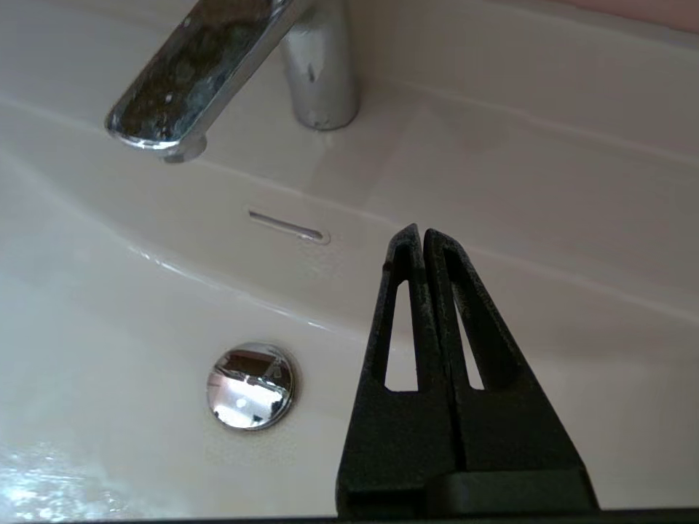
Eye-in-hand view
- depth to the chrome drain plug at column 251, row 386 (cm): 36.5
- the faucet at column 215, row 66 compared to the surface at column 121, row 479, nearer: faucet at column 215, row 66
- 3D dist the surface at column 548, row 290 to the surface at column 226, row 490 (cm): 26.4
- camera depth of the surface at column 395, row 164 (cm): 30.6
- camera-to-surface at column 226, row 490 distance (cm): 34.0
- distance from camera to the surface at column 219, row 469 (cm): 34.8
